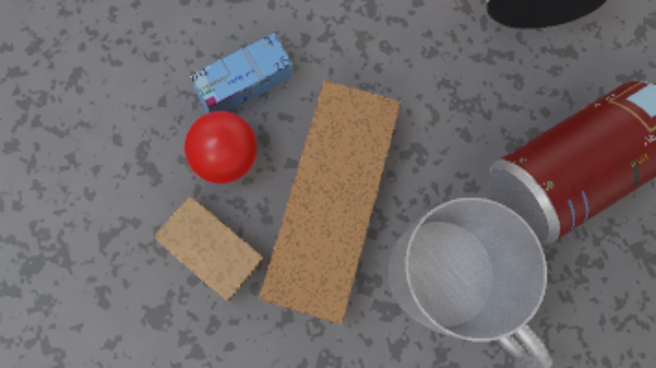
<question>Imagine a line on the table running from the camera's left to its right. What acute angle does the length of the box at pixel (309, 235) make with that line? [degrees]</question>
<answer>about 74°</answer>
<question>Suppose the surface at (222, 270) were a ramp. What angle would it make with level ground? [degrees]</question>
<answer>about 0°</answer>
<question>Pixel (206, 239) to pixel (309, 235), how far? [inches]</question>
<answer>about 2.8 in</answer>
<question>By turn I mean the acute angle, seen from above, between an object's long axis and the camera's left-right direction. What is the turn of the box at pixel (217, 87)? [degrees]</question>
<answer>about 30°</answer>
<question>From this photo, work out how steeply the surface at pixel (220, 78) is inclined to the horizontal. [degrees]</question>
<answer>about 0°</answer>
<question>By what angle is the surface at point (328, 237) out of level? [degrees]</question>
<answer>about 0°</answer>
